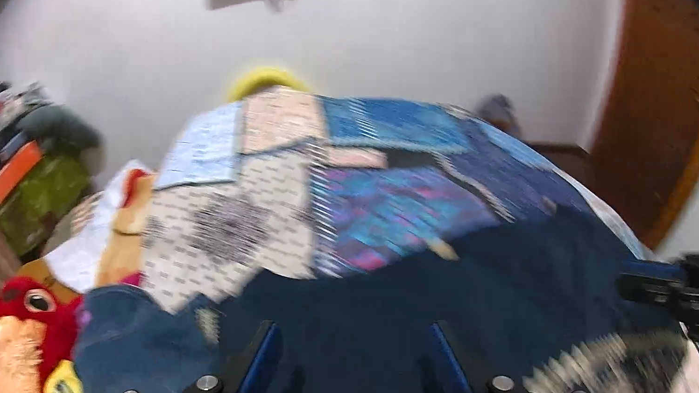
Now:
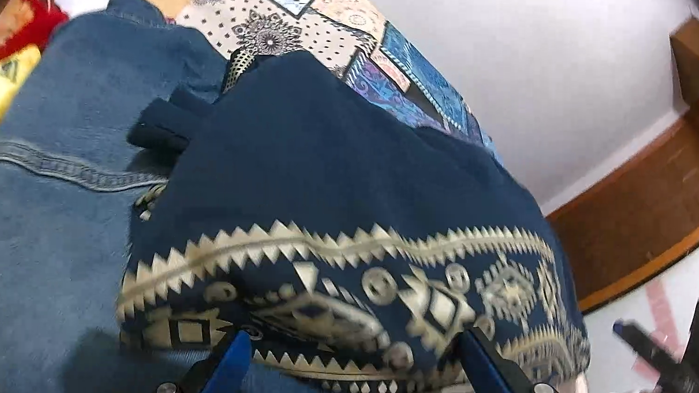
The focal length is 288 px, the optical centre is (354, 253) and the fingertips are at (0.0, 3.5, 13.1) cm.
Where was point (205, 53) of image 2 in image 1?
[179, 328]
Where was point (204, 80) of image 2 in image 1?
[192, 346]
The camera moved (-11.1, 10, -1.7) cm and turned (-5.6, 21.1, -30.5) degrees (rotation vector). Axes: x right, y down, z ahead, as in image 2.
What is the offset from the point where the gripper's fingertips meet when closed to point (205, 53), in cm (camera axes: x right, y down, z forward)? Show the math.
In image 1: (179, 328)
Lens distortion: noticeable, but triangulation still works here
With the camera's turn undone = (179, 328) rotated by (5.6, -21.1, 30.5) degrees = (-28, 150)
Parallax in x = -28 − 205 = -233 px
Pixels from centre = -28 − 354 = -382 px
Depth = (focal length × move right − pixels from centre × move ahead) ÷ parallax = (288 × (-11.1) − (-382) × (-1.7)) ÷ (-233) = (-3196.8 − 649.4) ÷ (-233) = -3846.2 ÷ (-233) = 16.5 cm
Right of the camera ≈ -11.9 cm
Down from the camera ≈ -16.0 cm
Offset = (right, down, depth) − fingertips = (-11.9, -16.0, 16.5) − (0.0, 3.5, 13.1) = (-11.9, -19.5, 3.4) cm
Between the fingers? no
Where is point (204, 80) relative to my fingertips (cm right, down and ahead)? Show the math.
In image 1: (192, 346)
Lens distortion: noticeable, but triangulation still works here
With the camera's turn undone = (192, 346) rotated by (5.6, -21.1, 30.5) degrees = (-18, 182)
Parallax in x = -18 − 204 = -222 px
Pixels from centre = -18 − 354 = -372 px
Depth = (focal length × move right − pixels from centre × move ahead) ÷ parallax = (288 × (-11.1) − (-372) × (-1.7)) ÷ (-222) = (-3196.8 − 632.4) ÷ (-222) = -3829.2 ÷ (-222) = 17.2 cm
Right of the camera ≈ -11.7 cm
Down from the camera ≈ -13.5 cm
Offset = (right, down, depth) − fingertips = (-11.7, -13.5, 17.2) − (0.0, 3.5, 13.1) = (-11.7, -17.0, 4.1) cm
Between the fingers? no
